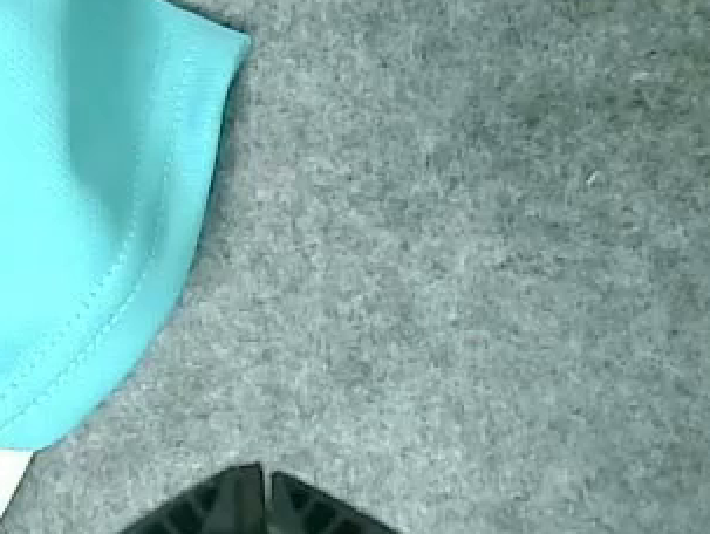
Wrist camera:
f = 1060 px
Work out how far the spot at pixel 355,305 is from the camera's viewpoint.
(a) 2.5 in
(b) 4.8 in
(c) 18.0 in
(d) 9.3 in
d
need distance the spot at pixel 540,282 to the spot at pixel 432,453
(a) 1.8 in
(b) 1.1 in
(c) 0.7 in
a
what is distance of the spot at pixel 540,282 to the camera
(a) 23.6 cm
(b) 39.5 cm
a
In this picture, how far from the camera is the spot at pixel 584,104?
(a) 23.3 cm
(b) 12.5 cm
a
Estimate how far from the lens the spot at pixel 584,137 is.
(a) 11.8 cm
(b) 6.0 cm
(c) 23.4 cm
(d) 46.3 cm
c
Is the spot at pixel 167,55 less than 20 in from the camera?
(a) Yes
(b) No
a
